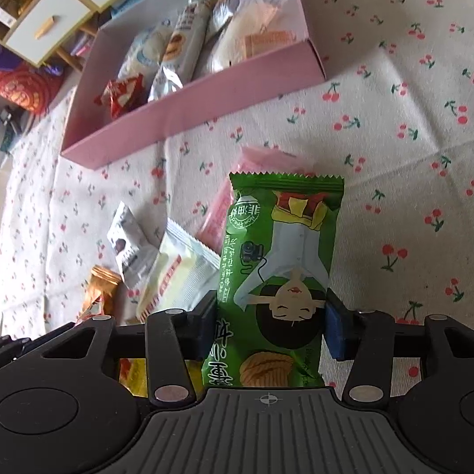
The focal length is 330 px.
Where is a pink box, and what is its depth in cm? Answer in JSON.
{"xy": [94, 139], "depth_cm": 25.6}
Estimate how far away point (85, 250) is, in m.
0.281
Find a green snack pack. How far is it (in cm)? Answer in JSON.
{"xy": [280, 240], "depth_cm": 11.7}
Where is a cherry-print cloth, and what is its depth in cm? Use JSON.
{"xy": [467, 115], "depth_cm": 17.1}
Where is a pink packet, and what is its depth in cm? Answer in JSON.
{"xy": [255, 159], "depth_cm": 19.5}
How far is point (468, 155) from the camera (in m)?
0.166
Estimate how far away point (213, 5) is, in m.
0.285
